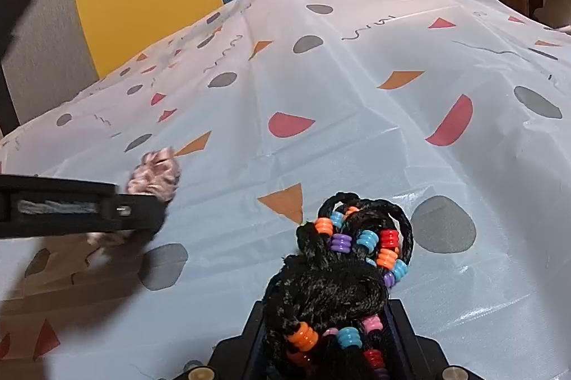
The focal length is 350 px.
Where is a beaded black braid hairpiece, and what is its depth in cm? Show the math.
Position in the image: (347, 272)
Edges: (269, 281), (384, 308)
Apparent size = √((384 - 269)² + (308 - 281)²) = 118 px
Physical size ≈ 3.9 cm
Depth = focal length × physical size / apparent size = 350 × 3.9 / 118 = 11.6 cm
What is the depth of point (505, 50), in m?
0.23
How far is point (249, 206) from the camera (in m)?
0.18
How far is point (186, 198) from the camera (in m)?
0.20
